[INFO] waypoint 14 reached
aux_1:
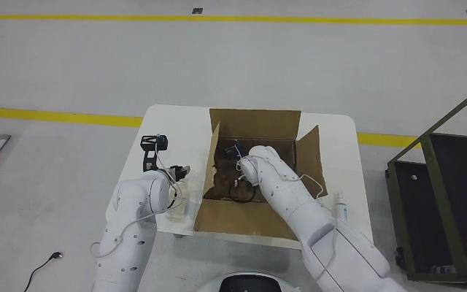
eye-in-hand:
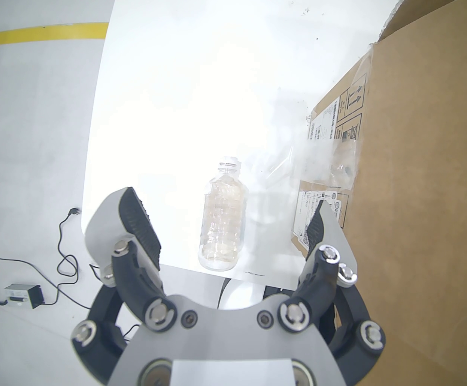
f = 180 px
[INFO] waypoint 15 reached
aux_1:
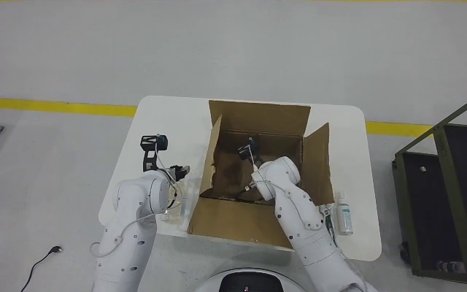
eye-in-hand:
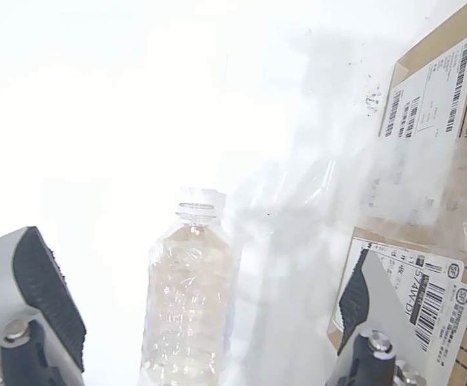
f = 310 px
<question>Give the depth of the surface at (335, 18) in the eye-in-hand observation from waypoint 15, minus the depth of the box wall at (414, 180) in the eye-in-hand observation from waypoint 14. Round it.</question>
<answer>16 centimeters</answer>
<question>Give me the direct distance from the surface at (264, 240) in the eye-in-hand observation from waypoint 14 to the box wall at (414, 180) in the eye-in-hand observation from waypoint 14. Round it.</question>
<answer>21 centimeters</answer>
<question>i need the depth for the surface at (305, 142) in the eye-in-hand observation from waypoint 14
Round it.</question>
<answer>26 centimeters</answer>
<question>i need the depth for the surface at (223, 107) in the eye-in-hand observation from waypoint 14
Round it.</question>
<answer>26 centimeters</answer>
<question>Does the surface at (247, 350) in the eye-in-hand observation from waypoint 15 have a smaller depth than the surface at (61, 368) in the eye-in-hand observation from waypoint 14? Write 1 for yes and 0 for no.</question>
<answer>1</answer>
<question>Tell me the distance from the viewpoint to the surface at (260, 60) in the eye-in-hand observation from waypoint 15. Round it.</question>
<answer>27 centimeters</answer>
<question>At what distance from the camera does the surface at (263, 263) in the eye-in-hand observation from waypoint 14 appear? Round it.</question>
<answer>29 centimeters</answer>
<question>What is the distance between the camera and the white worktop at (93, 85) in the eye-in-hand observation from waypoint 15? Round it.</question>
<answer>27 centimeters</answer>
